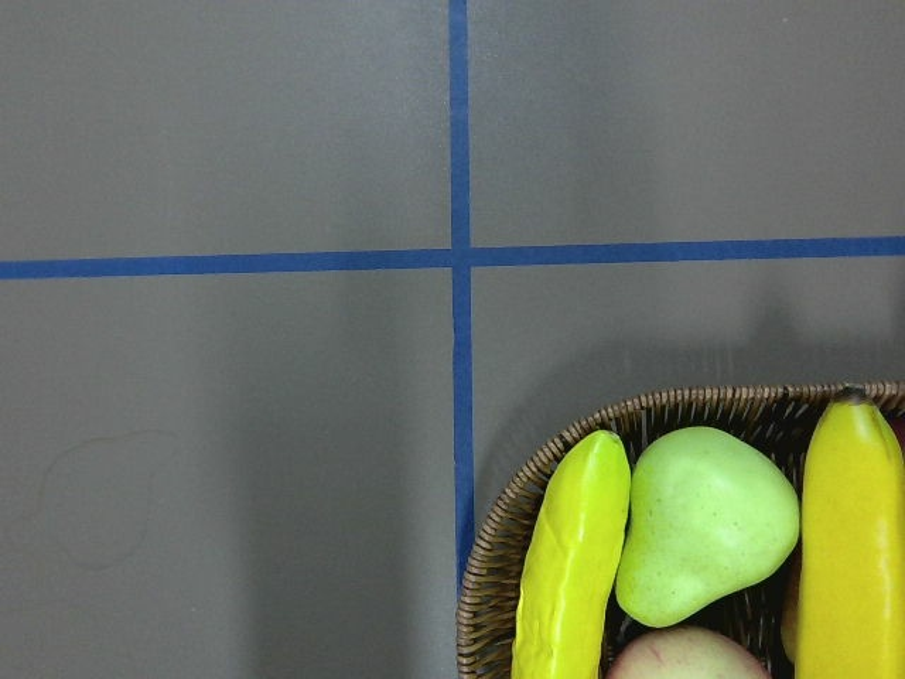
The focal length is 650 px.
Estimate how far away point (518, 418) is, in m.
0.345
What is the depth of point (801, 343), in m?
0.340
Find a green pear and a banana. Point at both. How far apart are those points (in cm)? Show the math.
Green pear: pixel (711, 505), depth ≈ 26.1 cm
Banana: pixel (580, 529), depth ≈ 28.2 cm
Gap across the image ≈ 5.1 cm
Depth gap = 28.2 - 26.1 = 2.1 cm
Total distance = √(gap across the image² + depth gap²) = √(5.1² + 2.1²) = 5.5 cm
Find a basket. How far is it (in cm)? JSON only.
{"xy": [774, 418], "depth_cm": 31.0}
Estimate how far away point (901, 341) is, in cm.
33.7
